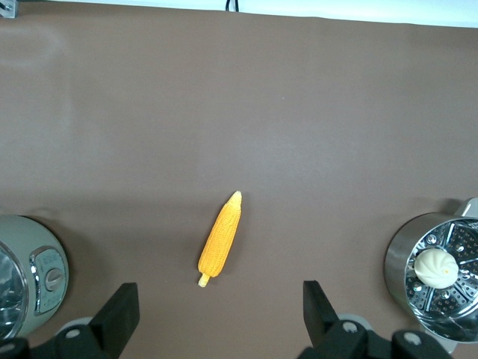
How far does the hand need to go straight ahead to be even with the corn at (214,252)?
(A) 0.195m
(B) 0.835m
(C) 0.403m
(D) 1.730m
(C) 0.403m
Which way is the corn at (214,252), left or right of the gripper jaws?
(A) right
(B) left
(B) left
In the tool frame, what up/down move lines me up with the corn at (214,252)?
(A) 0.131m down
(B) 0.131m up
(A) 0.131m down
